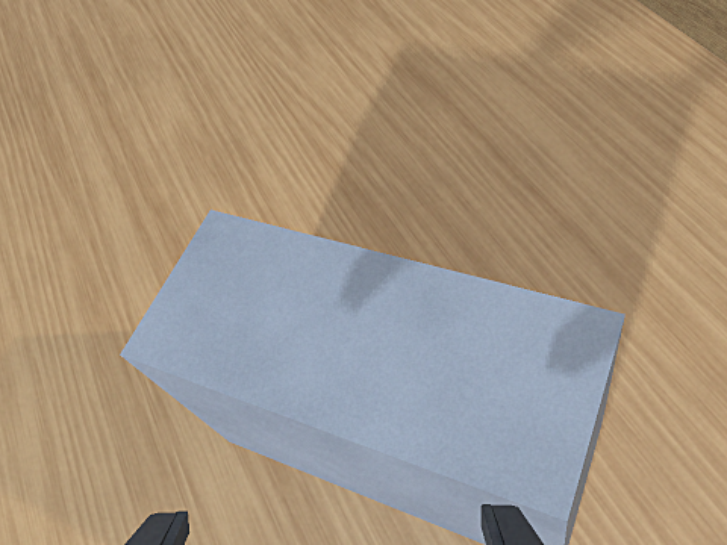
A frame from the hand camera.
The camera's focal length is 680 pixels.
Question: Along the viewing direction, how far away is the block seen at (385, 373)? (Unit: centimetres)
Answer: Approx. 19.1 centimetres.

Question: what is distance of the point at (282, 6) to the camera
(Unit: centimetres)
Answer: Approx. 43.7 centimetres.

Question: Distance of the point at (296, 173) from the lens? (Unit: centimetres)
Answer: Approx. 35.9 centimetres.

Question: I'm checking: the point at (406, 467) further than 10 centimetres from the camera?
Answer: Yes.

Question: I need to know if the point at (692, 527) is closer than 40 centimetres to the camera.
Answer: Yes.

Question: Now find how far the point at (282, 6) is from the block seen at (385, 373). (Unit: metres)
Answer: Approx. 0.322 metres.

